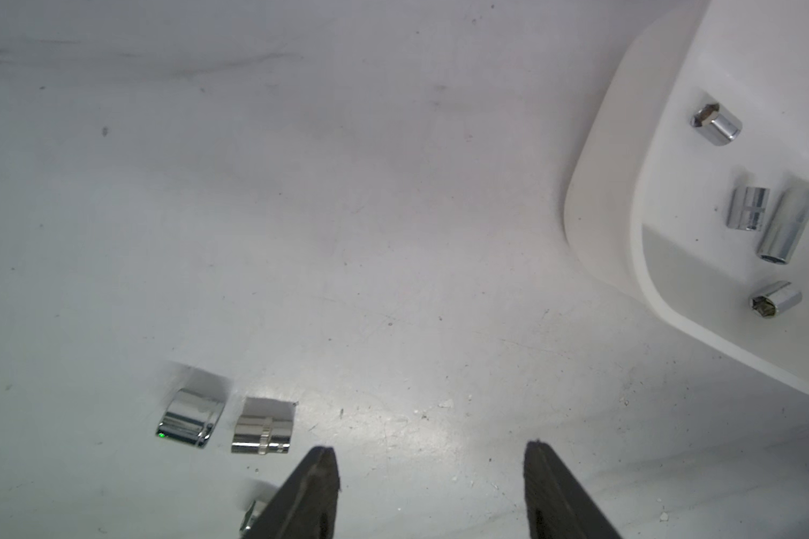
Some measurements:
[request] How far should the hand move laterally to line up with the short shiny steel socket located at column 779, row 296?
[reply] Right by 9.8 inches
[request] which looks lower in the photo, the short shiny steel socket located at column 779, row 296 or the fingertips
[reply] The fingertips
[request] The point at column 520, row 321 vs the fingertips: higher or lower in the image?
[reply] Higher
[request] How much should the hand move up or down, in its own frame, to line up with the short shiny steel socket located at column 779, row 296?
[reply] Down by 1.9 inches
